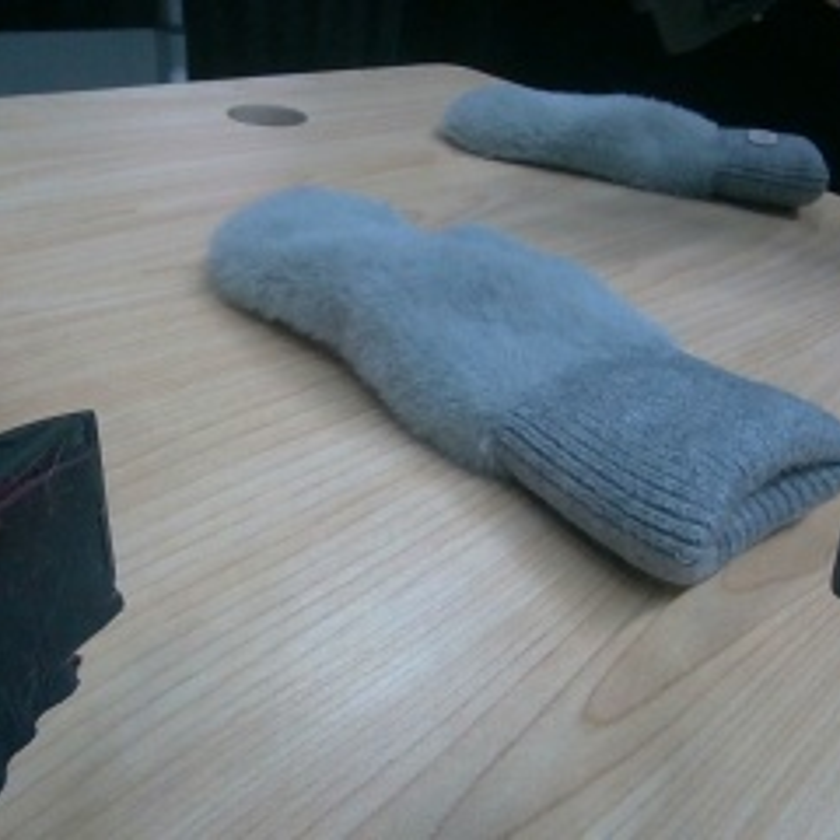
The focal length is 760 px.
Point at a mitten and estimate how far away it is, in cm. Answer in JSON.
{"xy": [523, 372], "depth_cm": 22.0}
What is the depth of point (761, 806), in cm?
14.4
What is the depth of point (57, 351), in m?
0.242
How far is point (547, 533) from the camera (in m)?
0.199
